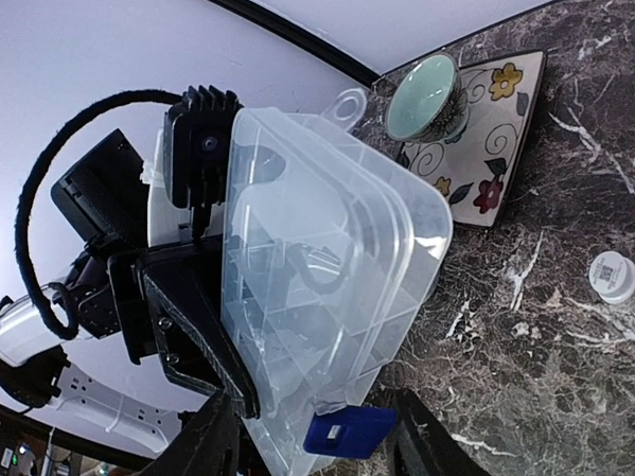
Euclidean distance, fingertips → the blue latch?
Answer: 1.6cm
